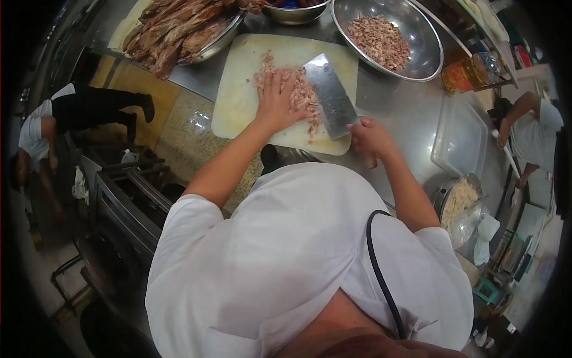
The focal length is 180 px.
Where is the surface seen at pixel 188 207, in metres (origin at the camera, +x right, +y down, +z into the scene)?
(-0.160, 0.055, 0.258)

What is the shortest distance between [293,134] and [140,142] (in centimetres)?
173.1

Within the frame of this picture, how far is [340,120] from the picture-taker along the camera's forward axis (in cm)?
45.8

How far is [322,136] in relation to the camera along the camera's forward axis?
18.77 inches

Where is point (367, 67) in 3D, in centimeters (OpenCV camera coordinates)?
(25.0, -33.7, 47.7)

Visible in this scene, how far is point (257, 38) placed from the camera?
0.444 metres

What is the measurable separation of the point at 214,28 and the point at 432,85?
2.454 ft

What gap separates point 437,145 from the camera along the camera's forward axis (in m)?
0.491

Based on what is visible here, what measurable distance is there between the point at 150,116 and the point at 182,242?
5.855 ft

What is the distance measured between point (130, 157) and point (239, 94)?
1124 mm

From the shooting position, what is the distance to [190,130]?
1.367 meters

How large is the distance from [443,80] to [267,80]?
0.686 m

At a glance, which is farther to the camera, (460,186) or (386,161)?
(460,186)

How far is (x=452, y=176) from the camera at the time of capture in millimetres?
499

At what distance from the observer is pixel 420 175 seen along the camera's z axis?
514mm

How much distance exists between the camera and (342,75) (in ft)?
1.488

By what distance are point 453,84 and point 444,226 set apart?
55.0 centimetres

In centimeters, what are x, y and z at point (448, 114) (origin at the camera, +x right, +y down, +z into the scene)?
(59.8, -21.8, 46.1)

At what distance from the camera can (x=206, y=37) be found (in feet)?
1.094
